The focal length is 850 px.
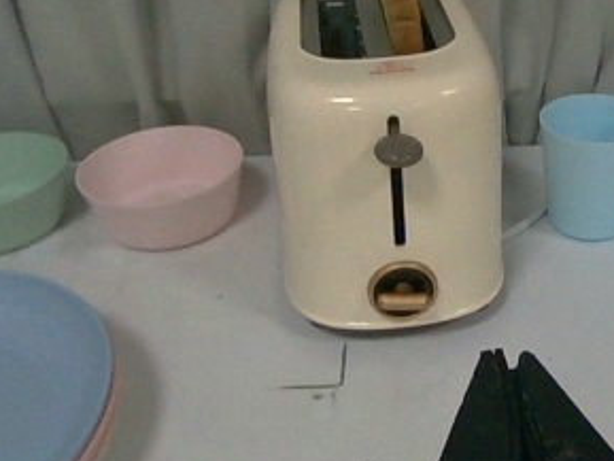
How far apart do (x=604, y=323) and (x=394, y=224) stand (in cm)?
15.2

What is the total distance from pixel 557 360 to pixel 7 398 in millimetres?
307

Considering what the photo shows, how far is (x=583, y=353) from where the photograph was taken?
479 mm

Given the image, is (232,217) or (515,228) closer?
(515,228)

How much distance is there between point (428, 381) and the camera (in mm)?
473

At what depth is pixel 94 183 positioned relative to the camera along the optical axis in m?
0.634

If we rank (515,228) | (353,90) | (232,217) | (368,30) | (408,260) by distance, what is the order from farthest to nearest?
(232,217) → (515,228) → (368,30) → (408,260) → (353,90)

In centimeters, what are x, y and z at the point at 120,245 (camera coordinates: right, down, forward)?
(-13.1, 1.0, 62.2)

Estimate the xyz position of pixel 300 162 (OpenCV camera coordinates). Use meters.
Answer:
(-0.003, -0.036, 0.452)

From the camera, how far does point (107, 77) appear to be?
2.185 ft

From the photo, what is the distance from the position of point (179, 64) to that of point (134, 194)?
10.4 cm

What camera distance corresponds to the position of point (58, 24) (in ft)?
2.103

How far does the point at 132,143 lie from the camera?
2.180 feet

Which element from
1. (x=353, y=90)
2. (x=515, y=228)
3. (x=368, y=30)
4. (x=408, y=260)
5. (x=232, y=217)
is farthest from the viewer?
(x=232, y=217)

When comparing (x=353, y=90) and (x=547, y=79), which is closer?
(x=353, y=90)

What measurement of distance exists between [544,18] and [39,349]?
413 millimetres

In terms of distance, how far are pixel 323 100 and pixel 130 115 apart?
29.5 centimetres

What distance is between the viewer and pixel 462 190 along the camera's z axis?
1.485 ft

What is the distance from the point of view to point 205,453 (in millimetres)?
447

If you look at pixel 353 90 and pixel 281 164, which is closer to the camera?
pixel 353 90

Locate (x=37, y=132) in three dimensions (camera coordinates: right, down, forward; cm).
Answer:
(-21.5, -8.0, 70.4)

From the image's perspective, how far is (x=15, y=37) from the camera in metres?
0.651
